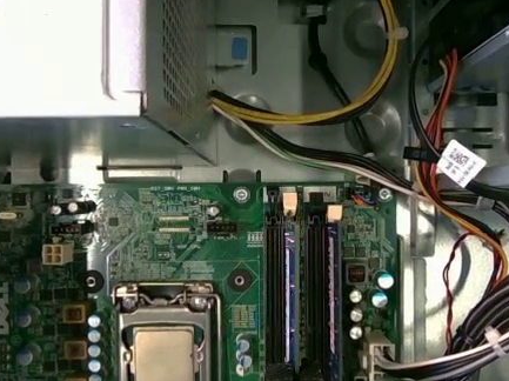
Query: Give me the width of the small white tag at pixel (459, 162), please. [millimeters]
Result: around 13 millimetres
Query: Tell me the distance from the viewpoint to the small white tag at pixel (459, 162). [millimeters]
Result: around 158 millimetres
